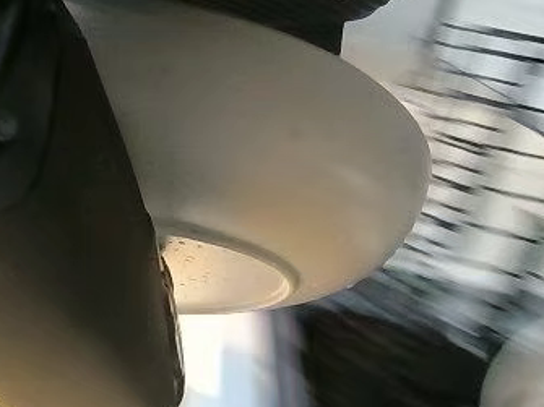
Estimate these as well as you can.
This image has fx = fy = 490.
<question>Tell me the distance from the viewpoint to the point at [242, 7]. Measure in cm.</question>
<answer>7.9 centimeters</answer>
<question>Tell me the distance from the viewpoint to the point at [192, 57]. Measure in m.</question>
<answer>0.086 meters</answer>
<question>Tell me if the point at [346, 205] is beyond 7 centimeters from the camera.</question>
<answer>Yes</answer>
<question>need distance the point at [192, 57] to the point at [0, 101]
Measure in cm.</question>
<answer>3.9 centimeters</answer>
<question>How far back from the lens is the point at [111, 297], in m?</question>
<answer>0.077 meters</answer>
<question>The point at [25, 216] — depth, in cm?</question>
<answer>6.1 centimeters</answer>
